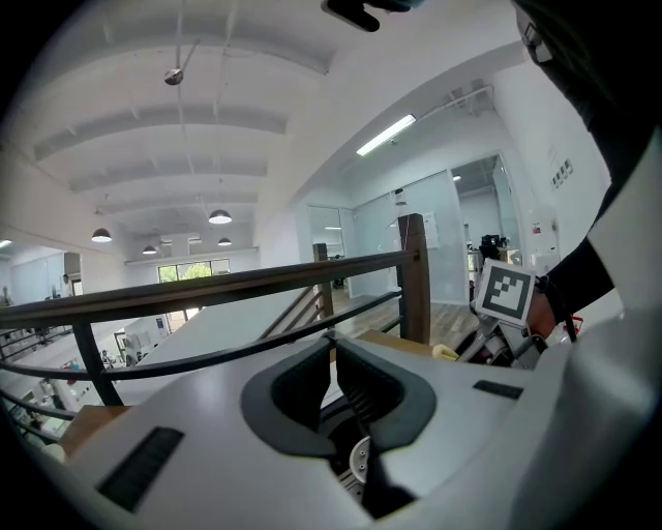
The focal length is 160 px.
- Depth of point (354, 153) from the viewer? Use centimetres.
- Somewhere near 151.7cm.
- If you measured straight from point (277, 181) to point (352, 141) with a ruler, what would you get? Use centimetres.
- Around 214.9cm.
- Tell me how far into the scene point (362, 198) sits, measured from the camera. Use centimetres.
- Roughly 364.5cm from the viewpoint.
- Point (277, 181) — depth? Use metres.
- About 2.924m.
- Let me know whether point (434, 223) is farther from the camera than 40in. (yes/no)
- yes
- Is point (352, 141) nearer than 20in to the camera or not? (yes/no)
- no
